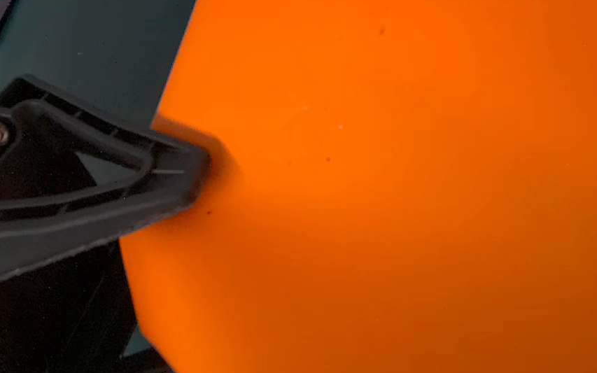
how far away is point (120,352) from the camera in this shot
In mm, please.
160 millimeters

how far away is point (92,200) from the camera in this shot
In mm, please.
108 millimeters

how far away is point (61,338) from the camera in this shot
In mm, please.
156 millimeters

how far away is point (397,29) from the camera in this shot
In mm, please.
89 millimeters

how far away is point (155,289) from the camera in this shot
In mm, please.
117 millimeters

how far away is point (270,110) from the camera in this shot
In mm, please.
100 millimeters

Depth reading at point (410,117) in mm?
86 millimeters

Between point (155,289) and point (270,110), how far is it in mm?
52 millimeters

